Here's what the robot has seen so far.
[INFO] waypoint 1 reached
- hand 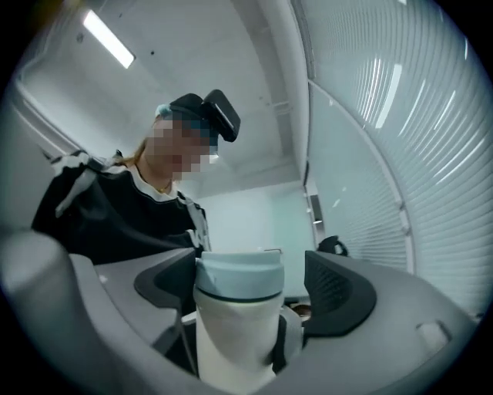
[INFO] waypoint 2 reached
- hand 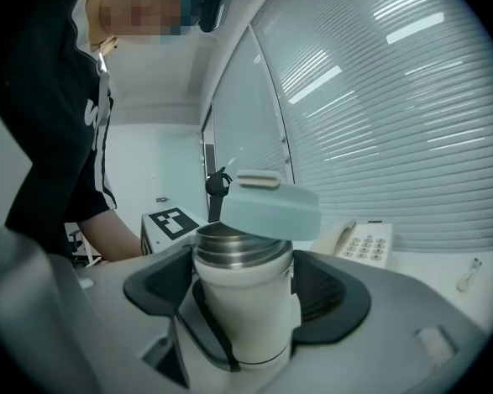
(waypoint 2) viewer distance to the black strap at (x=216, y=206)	0.88 metres
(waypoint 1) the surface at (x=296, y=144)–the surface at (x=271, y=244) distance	2.08 metres
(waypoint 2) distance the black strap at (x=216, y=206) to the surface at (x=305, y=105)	0.78 metres
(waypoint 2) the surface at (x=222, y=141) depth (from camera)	1.27 metres
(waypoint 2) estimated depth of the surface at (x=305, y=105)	0.42 metres
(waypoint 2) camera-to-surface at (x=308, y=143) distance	0.45 metres
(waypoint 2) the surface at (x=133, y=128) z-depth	1.65 metres
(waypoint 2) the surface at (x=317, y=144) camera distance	0.42 metres
